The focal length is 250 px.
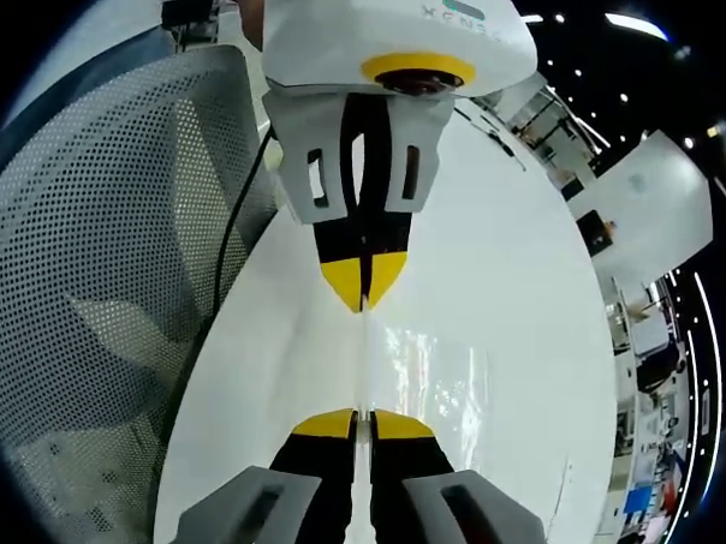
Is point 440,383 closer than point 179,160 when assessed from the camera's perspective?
No

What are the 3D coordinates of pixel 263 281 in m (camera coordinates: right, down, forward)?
(-0.081, 0.007, 0.197)

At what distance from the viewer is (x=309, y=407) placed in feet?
0.544

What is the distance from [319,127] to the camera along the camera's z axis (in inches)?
3.75

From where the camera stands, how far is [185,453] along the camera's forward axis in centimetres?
10.8

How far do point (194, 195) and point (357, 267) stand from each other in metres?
0.132

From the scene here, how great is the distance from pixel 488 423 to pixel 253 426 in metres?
0.244

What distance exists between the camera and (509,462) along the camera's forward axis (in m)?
0.208

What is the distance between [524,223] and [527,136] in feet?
14.192

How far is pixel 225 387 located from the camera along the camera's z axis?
0.147 m

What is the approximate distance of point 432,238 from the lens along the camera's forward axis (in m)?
0.314

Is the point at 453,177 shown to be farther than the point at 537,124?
No

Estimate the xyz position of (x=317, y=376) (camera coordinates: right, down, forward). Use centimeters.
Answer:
(-3.5, 8.0, 18.0)

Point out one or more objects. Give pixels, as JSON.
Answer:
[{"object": "chair", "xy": [84, 279]}, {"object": "dark cable", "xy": [227, 233]}]

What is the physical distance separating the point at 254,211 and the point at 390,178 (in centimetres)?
14.9

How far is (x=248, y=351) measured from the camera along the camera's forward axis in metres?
0.166

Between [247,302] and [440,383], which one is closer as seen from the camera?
[247,302]

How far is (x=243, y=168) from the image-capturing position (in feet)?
0.615
